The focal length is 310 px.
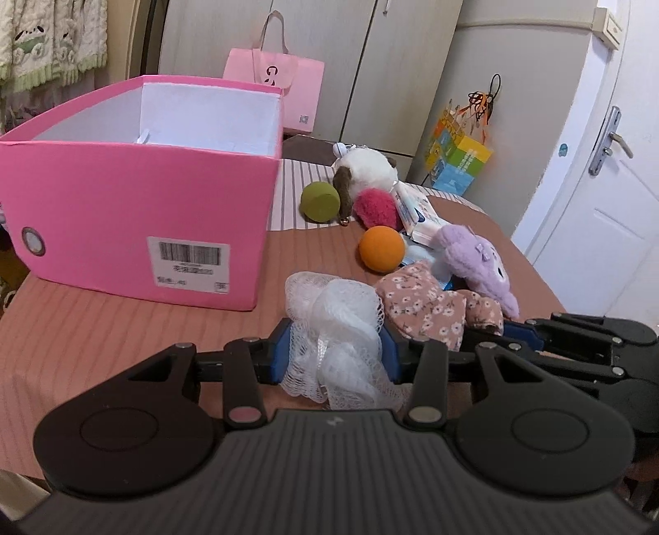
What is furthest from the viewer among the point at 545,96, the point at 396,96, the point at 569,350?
the point at 396,96

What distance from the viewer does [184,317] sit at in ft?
0.60

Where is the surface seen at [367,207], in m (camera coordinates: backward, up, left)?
(-0.322, 0.049, -0.036)

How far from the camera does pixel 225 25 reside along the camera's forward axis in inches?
29.44

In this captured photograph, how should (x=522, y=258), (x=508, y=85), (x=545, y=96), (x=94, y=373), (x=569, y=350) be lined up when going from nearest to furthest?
(x=94, y=373), (x=569, y=350), (x=522, y=258), (x=545, y=96), (x=508, y=85)

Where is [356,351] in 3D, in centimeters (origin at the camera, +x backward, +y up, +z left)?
(-12.8, -4.2, -1.0)

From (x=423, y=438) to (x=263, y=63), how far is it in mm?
1012

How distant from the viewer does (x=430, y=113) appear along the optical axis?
1.14 m

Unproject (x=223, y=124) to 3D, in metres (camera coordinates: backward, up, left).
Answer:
(-0.370, 0.174, 0.148)

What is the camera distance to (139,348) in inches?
5.97

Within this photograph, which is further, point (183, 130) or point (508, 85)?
point (508, 85)

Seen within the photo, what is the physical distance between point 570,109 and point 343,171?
637mm

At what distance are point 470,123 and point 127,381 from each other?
0.97 meters

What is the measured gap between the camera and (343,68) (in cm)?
94.3

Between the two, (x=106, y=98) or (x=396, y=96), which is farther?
(x=396, y=96)

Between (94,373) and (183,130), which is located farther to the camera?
(183,130)

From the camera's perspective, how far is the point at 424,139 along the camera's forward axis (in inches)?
47.00

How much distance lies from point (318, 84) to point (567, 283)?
1.07 m

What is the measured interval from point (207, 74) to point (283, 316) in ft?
3.20

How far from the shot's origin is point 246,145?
1.287ft

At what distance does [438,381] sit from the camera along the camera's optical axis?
0.07 m

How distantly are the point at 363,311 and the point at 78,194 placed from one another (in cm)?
16.7

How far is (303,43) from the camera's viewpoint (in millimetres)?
854
